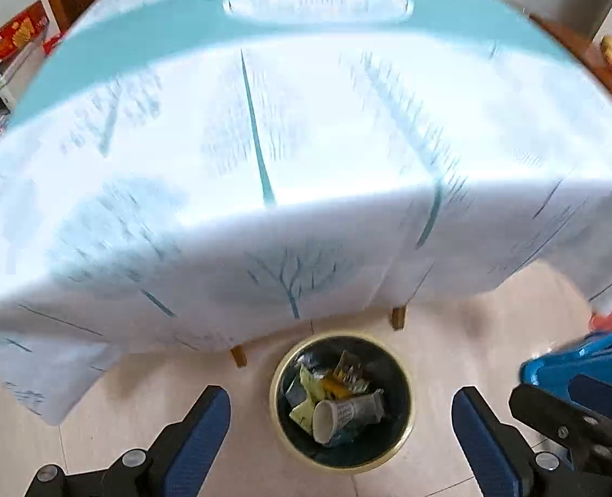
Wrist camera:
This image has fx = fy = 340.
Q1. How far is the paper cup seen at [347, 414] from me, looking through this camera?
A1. approx. 58.4 cm

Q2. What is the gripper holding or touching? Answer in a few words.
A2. Nothing, its jaws are empty.

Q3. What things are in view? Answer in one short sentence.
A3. A table with a tree-patterned cloth, a round bin with rubbish and a cup in it, a blue object at the right and a tiled floor.

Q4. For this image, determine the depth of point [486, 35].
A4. approx. 26.7 cm

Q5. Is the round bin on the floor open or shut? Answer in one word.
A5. Open

